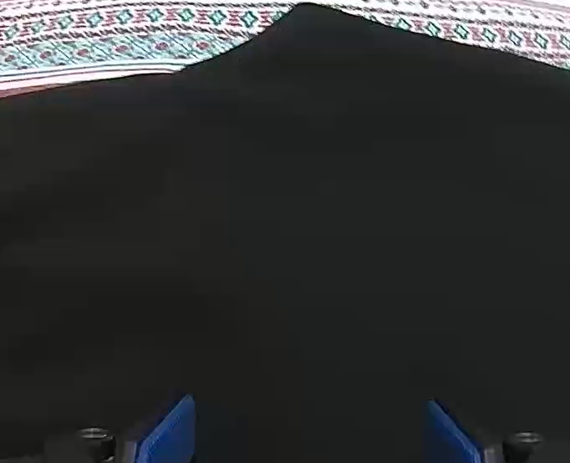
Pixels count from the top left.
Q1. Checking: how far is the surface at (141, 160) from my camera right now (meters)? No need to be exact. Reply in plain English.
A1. From where the picture was taken, the surface at (141, 160) is about 0.23 meters away.

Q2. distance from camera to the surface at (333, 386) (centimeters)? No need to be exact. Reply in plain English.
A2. From where the picture was taken, the surface at (333, 386) is about 18 centimeters away.

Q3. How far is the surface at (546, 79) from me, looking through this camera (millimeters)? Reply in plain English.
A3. Measured from the camera, the surface at (546, 79) is 286 millimeters away.

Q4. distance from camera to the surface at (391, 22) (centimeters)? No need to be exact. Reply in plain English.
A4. Relative to the camera, the surface at (391, 22) sits at a depth of 33 centimeters.

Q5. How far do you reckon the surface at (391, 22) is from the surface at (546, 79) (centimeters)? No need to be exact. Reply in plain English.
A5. Straight-line distance, the surface at (391, 22) to the surface at (546, 79): 9 centimeters.

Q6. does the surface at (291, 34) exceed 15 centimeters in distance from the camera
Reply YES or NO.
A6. YES

